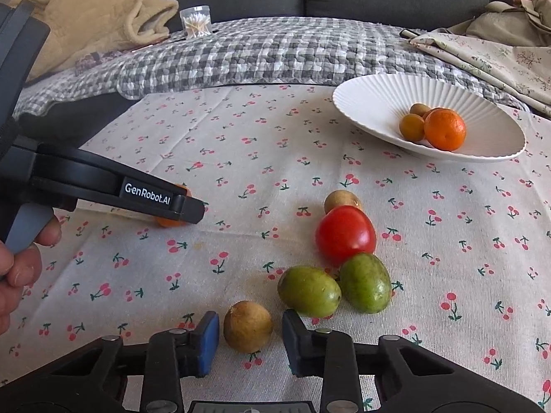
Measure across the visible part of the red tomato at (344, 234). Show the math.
Real size: about 3.7 cm
Endpoints: (316, 246), (371, 223)
Apparent size = sqrt((371 - 316)^2 + (246 - 223)^2) = 60 px
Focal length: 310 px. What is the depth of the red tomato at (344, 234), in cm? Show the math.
Depth = focal length * real size / apparent size = 310 * 3.7 / 60 = 19.1 cm
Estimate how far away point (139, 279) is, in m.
0.210
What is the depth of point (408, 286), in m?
0.171
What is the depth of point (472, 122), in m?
0.269
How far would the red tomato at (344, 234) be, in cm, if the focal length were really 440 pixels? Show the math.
Depth = focal length * real size / apparent size = 440 * 3.7 / 60 = 27.1 cm
